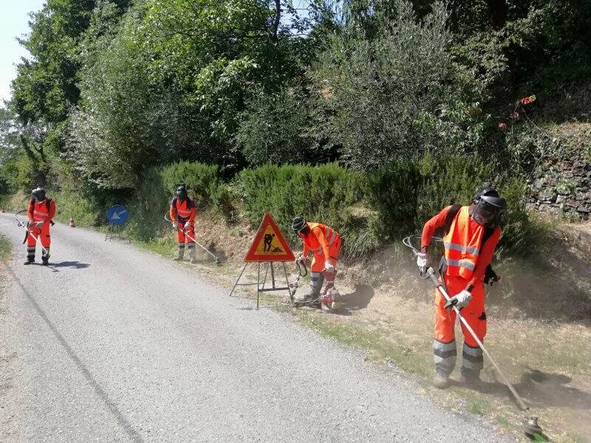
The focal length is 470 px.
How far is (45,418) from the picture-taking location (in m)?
4.28

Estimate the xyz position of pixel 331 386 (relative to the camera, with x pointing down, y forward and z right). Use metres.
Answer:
(1.73, 4.94, 0.37)

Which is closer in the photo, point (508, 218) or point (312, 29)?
point (508, 218)

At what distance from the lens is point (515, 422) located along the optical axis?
4203mm

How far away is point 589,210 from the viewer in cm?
978

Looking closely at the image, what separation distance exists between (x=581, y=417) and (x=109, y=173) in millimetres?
19011

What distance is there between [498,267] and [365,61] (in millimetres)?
5099

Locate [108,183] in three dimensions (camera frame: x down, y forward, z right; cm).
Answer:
(-163, 2025, -799)

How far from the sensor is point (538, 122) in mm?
11867

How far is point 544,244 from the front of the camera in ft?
24.4

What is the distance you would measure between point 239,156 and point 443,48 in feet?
31.4

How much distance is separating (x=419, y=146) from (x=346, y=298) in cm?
350

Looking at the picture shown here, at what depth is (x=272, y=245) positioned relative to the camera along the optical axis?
27.4 feet

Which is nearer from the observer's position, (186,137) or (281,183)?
(281,183)

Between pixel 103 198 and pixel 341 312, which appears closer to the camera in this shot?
pixel 341 312

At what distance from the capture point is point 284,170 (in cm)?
1124

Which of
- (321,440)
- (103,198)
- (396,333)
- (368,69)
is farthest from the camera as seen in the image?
(103,198)

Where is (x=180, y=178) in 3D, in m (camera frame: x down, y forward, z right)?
(-1.46, 15.95, -3.88)

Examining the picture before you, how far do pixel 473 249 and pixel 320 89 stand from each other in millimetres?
9170

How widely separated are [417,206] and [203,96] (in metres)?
10.1

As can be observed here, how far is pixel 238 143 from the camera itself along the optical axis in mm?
14539

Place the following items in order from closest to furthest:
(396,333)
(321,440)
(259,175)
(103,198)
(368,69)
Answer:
(321,440), (396,333), (368,69), (259,175), (103,198)

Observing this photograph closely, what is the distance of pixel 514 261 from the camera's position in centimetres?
703
